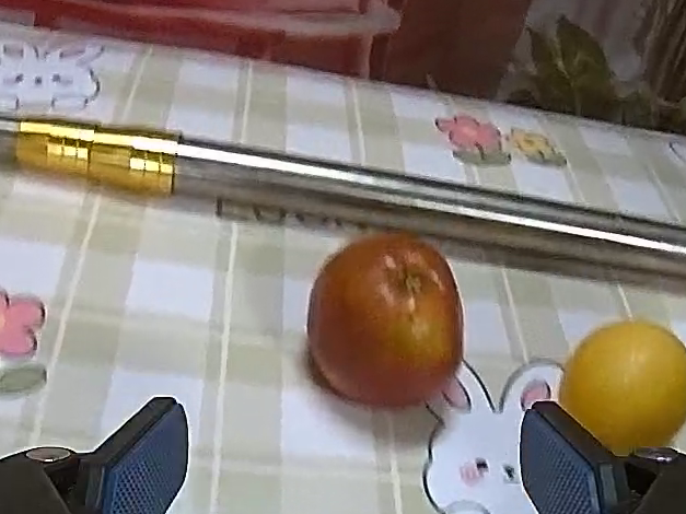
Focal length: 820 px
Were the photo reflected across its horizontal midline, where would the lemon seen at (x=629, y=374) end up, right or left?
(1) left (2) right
(2)
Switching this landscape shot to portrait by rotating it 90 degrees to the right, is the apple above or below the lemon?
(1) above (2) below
(1)
